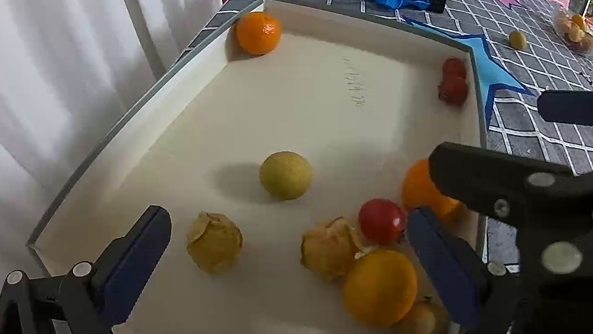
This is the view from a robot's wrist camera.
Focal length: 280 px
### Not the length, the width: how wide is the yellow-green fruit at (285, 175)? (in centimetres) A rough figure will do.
3 centimetres

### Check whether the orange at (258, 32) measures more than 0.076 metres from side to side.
Nope

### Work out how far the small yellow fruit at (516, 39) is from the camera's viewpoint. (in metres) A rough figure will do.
0.26 metres

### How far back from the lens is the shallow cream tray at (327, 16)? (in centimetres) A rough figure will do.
25 centimetres

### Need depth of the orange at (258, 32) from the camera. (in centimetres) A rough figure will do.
23 centimetres

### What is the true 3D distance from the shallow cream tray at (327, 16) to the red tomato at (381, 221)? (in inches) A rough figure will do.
8 inches

